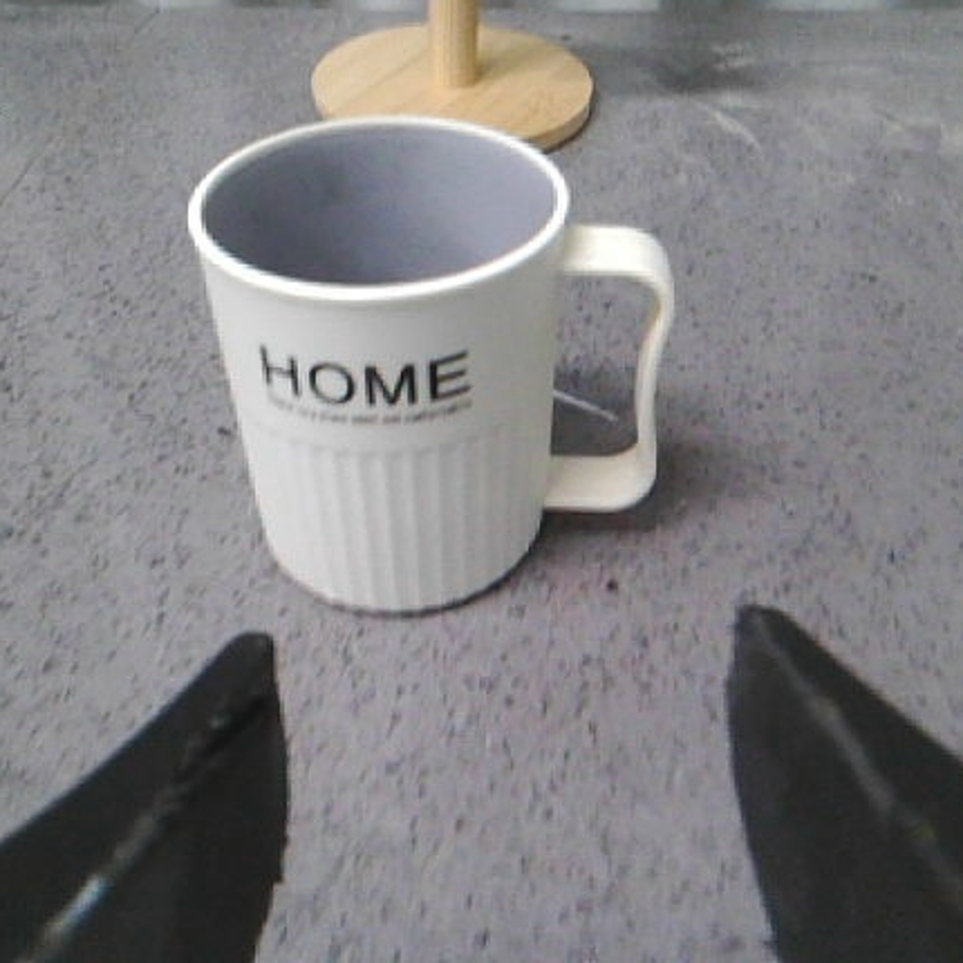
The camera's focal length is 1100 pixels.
How far is the cup at 384,359 from the end effector fingertips?
a) 9 inches b) 1 inch c) 2 inches d) 5 inches
d) 5 inches
